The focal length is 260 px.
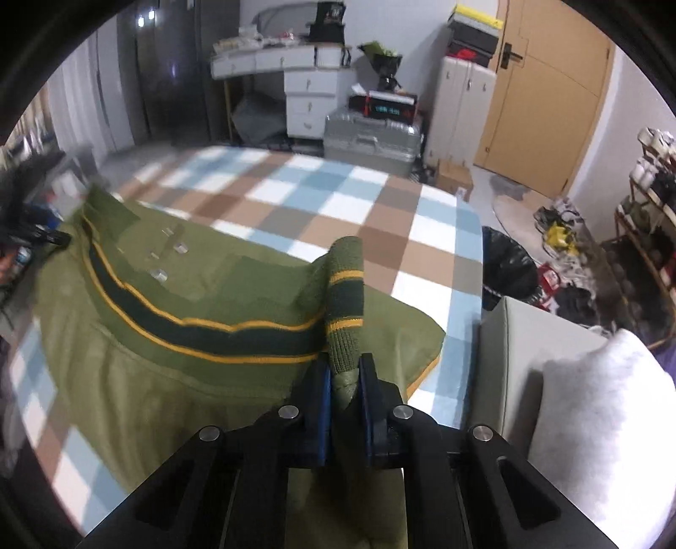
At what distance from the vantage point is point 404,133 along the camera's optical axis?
974 mm

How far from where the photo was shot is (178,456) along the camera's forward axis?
0.048 meters

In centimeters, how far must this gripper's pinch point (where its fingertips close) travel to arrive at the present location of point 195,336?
11.0

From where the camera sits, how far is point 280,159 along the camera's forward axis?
43.3cm

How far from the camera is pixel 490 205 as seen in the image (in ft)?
3.859

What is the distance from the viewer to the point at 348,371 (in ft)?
0.348

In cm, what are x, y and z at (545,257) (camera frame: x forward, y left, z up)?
(94.5, -95.2, 15.9)

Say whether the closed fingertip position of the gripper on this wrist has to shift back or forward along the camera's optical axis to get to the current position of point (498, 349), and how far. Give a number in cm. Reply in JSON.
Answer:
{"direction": "forward", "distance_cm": 4.7}

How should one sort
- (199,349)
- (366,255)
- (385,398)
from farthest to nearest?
(366,255) > (199,349) > (385,398)

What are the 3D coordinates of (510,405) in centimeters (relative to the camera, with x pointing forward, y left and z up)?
(13.6, -11.3, -7.7)

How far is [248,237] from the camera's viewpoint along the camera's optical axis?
0.966 ft

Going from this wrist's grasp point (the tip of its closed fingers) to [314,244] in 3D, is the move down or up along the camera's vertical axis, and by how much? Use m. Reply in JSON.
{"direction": "up", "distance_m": 0.090}

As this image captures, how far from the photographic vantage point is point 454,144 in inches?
42.57

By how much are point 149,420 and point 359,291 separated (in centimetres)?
15.7

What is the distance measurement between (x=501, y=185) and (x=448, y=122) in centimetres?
66.8

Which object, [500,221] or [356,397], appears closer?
[356,397]

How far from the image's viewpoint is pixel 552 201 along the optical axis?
141.5 cm

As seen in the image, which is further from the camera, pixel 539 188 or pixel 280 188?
pixel 539 188

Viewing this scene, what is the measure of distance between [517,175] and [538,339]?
1.928 metres

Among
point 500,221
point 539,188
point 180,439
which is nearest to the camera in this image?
point 180,439

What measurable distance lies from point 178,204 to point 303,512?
423 mm

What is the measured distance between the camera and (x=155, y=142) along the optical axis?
167.8cm

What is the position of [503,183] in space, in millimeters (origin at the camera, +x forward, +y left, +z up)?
(1409, -1092, 731)

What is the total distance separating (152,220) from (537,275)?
0.737 meters

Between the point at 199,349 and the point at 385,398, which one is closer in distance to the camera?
the point at 385,398

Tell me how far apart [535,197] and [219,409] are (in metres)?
2.054

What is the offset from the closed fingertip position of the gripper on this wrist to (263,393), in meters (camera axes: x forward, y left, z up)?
(0.010, 0.047, -0.023)
